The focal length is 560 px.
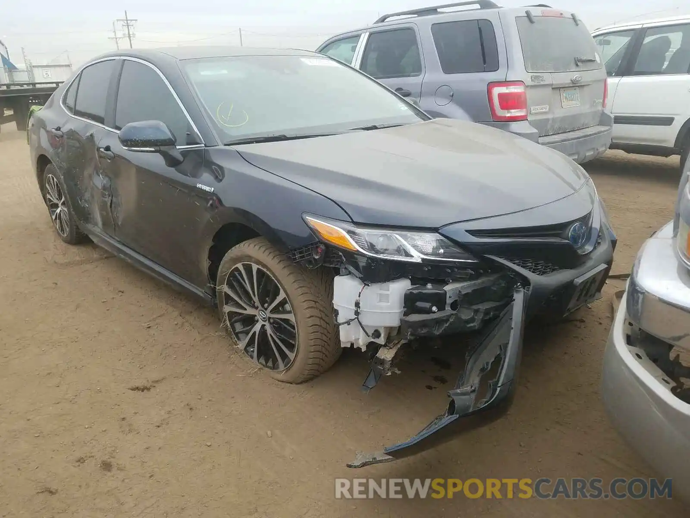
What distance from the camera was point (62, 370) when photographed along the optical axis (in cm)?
303

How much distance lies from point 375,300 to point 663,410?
104 centimetres

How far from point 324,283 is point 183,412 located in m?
0.93

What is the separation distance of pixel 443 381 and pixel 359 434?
56 cm

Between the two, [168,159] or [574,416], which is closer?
[574,416]

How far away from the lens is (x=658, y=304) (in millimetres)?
1606

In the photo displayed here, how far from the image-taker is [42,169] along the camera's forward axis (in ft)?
15.8

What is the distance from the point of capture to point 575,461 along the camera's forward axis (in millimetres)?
2260

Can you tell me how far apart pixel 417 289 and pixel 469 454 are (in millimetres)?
760

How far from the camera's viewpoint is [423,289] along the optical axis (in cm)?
216

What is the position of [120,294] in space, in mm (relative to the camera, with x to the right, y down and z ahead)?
(-1589, 249, 3943)

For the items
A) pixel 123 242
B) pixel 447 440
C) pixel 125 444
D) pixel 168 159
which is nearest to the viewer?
pixel 447 440

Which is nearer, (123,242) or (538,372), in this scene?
(538,372)

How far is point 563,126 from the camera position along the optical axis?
5391 mm

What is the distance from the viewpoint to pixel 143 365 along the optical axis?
3.05 meters

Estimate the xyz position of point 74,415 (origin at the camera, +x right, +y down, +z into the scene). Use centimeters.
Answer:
(-129, 75, 265)

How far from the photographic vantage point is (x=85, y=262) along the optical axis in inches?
178

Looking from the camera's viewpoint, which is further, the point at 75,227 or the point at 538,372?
the point at 75,227

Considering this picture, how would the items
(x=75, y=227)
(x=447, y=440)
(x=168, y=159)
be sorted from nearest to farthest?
(x=447, y=440) → (x=168, y=159) → (x=75, y=227)

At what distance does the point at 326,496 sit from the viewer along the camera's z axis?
215 cm

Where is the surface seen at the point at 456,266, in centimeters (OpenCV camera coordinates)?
(44, 3, 219)

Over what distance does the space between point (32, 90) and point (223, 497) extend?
13.5 metres

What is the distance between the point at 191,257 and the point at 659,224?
413 cm
